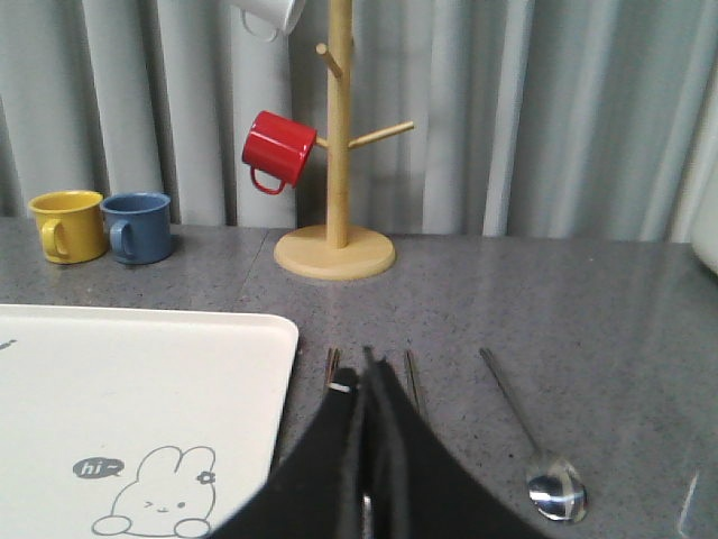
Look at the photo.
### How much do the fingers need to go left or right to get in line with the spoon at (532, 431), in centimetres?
About 12.4 centimetres to the right.

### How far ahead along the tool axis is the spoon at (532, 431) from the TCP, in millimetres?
238 millimetres ahead.

